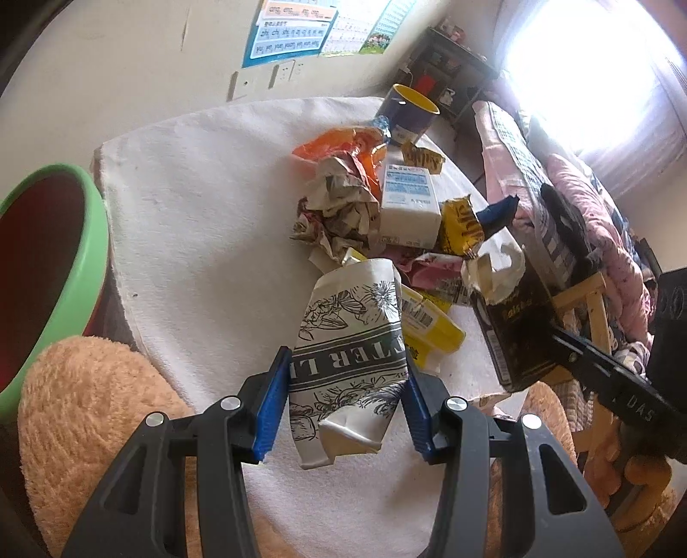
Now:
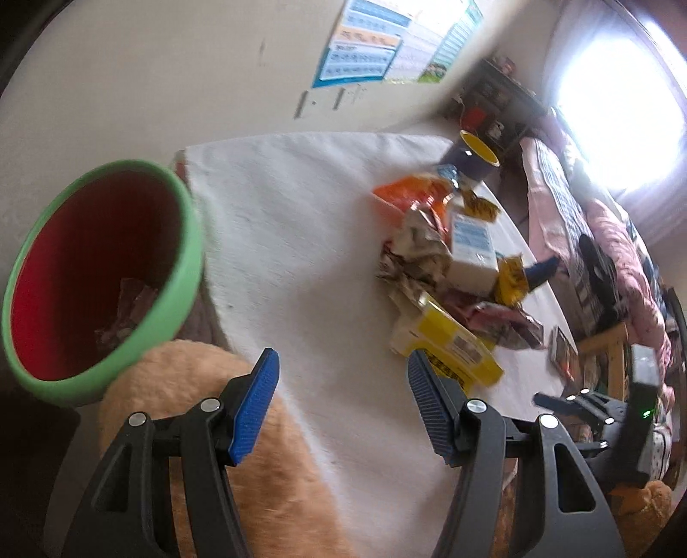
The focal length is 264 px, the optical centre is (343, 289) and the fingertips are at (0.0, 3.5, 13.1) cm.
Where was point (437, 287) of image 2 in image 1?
[370, 244]
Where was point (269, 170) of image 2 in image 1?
[179, 148]
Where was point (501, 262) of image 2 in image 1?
[445, 206]
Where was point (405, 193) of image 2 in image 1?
[327, 148]
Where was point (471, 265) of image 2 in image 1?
[405, 211]
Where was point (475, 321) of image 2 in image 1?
[420, 277]
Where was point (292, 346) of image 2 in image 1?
[200, 330]
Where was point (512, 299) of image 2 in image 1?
[464, 247]
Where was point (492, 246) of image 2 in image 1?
[432, 191]
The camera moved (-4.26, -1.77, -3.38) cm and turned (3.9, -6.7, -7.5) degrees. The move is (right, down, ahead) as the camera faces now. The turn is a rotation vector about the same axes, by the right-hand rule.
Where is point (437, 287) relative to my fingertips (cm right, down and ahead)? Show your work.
In image 1: (370, 244)
Lens distortion: too large to triangulate
Depth by eye ~ 25.2 cm
Right of the camera ~ 9.4 cm
Down from the camera ~ -0.2 cm
From the fingertips = (right, down, depth) - fingertips = (9.4, -0.2, 25.2) - (0.0, 3.5, 13.1) = (9.4, -3.7, 12.1) cm
Would closing now pinch that exact spot? no
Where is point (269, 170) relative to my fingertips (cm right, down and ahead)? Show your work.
In image 1: (179, 148)
Lens distortion: too large to triangulate
Depth by eye ~ 27.6 cm
Right of the camera ~ -8.7 cm
Down from the camera ~ -13.8 cm
From the fingertips = (right, down, depth) - fingertips = (-8.7, -13.8, 27.6) - (0.0, 3.5, 13.1) = (-8.7, -17.3, 14.5) cm
Would closing now pinch that exact spot? no
